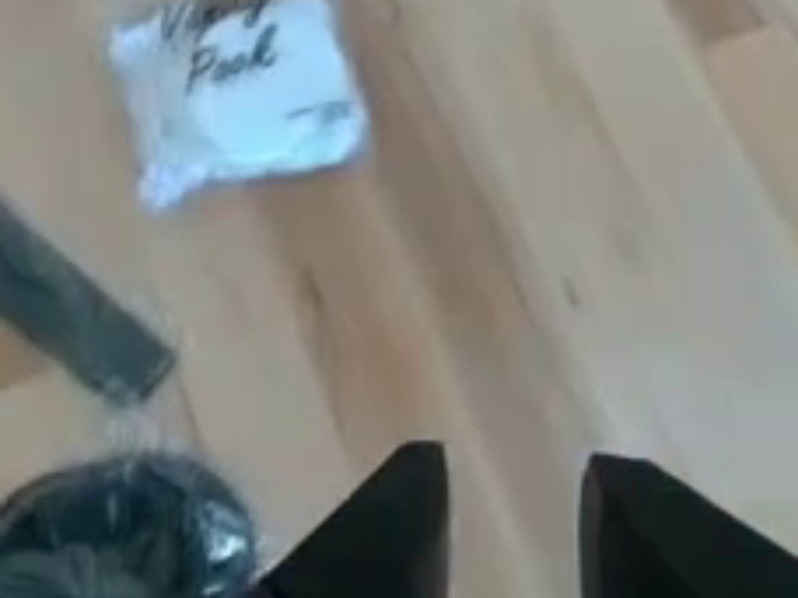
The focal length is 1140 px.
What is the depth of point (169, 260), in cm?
41.1
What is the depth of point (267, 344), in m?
0.399
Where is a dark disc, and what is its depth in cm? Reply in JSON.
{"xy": [99, 557], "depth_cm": 36.8}
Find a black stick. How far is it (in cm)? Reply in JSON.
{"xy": [26, 271], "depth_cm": 41.0}
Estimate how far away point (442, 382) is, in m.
0.392
